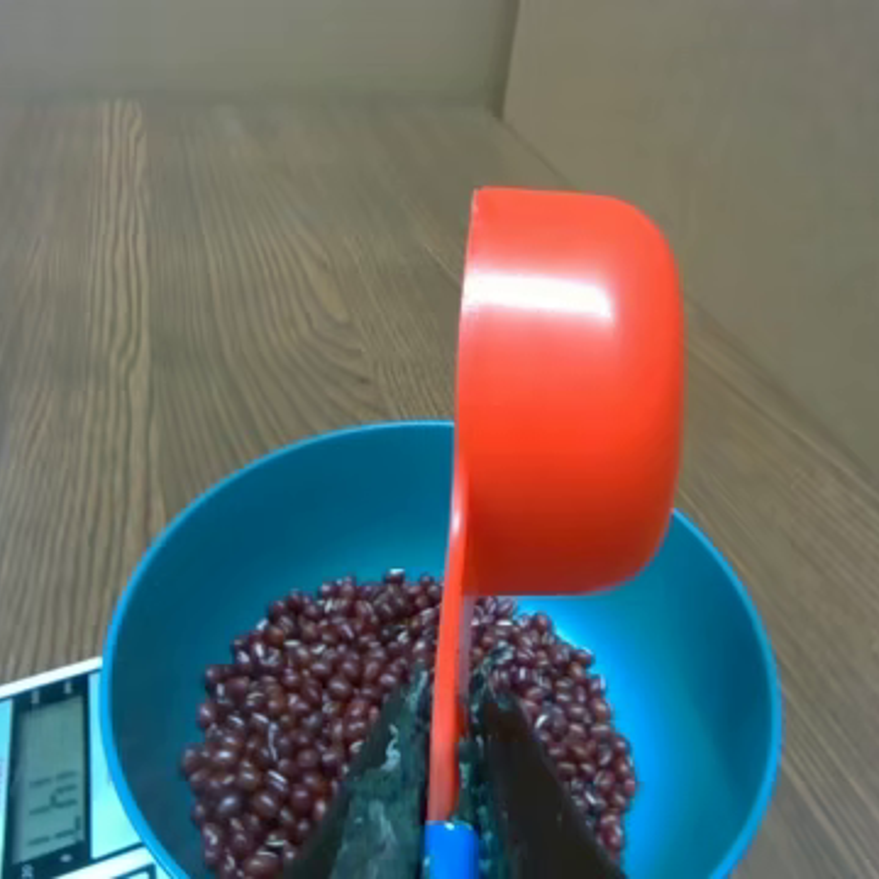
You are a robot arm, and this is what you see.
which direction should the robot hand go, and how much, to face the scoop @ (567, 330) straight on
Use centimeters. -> Slide 1 cm right and 4 cm up.
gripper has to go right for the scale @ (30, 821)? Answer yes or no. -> No
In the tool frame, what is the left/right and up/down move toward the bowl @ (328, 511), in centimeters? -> Shift 5 cm left and 6 cm down.
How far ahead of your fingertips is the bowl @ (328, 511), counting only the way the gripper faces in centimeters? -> The bowl @ (328, 511): 16 cm.
